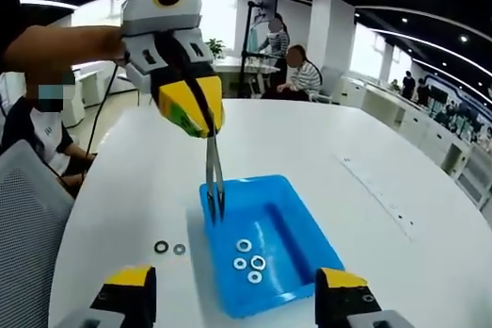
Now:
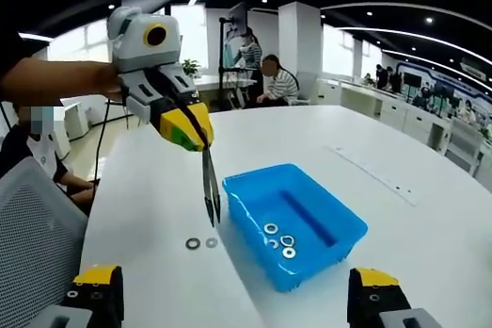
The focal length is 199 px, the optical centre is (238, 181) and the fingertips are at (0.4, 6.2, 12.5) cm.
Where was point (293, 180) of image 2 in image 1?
[280, 194]
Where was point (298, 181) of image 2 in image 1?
[285, 196]
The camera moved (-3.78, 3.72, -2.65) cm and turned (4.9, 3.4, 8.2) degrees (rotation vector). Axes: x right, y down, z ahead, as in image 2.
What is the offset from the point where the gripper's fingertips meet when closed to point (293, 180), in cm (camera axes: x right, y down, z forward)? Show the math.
Same point in image 1: (280, 194)
Lens distortion: small
With the camera's turn undone = (280, 194) rotated by (-4.9, -3.4, -8.2) degrees = (271, 206)
Parallax in y = 206 - 180 = 26 px
Pixels from centre = 206 - 181 = 25 px
Depth = (focal length * move down - pixels from centre * move ahead) / parallax = (199 * 3.72 - 25 * (-2.65)) / 26 = (740.28 - (-66.25)) / 26 = 806.53 / 26 = 31.0 cm
Right of the camera ≈ 8.8 cm
Down from the camera ≈ -0.1 cm
Offset = (right, down, depth) - fingertips = (8.8, -0.1, 31.0) - (0.4, 6.2, 12.5) = (8.4, -6.3, 18.5) cm
Between the fingers? no
